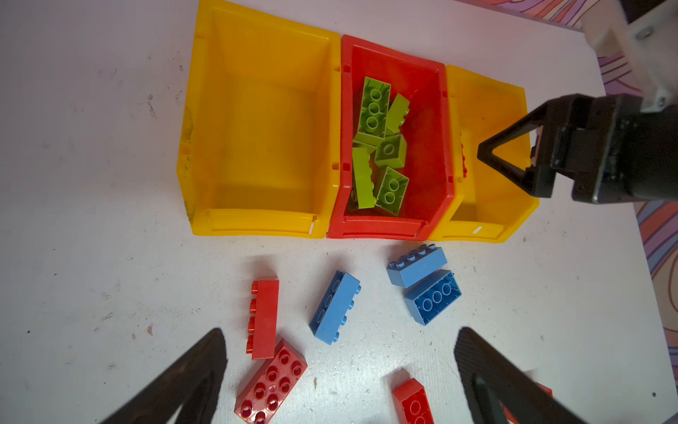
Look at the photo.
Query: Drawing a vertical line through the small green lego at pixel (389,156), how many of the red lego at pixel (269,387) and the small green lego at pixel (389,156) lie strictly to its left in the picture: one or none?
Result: one
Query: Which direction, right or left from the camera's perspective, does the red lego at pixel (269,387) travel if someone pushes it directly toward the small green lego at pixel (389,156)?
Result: right
